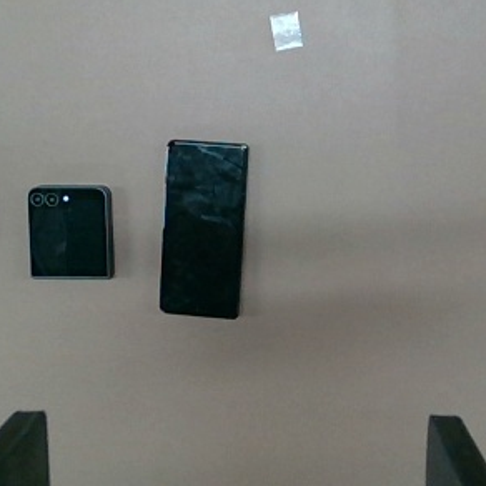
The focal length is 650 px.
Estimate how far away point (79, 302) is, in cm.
59.1
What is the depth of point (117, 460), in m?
0.608
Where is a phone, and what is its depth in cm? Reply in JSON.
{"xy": [202, 253], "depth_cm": 56.4}
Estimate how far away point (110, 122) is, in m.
0.569
